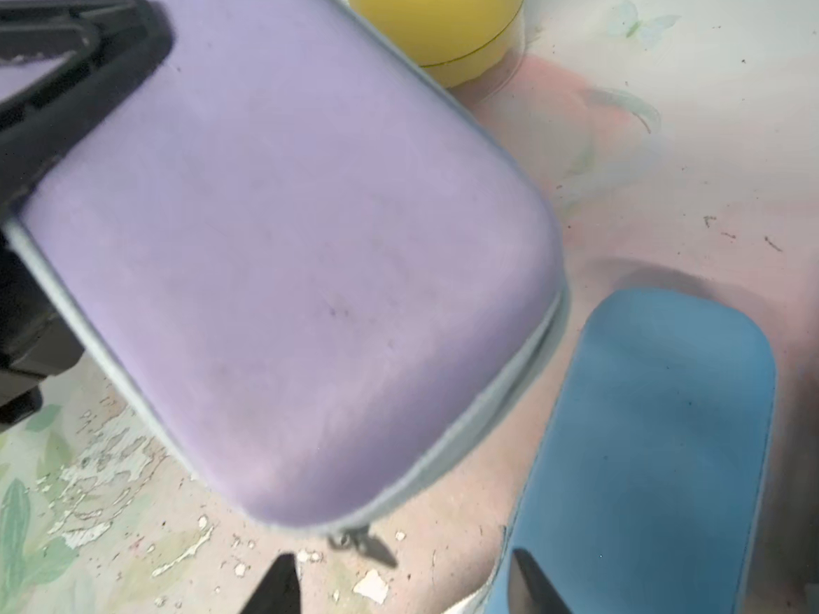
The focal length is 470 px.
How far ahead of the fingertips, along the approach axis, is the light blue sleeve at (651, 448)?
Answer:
3.2 inches from the fingertips.
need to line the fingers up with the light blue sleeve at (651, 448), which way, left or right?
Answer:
Looks like right.
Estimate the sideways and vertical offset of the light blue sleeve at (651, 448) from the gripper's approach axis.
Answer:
It's 4.0 inches to the right and 1.8 inches down in the gripper's frame.
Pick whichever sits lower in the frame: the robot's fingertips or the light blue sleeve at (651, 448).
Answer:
In the frame, the robot's fingertips appear lower than the light blue sleeve at (651, 448).
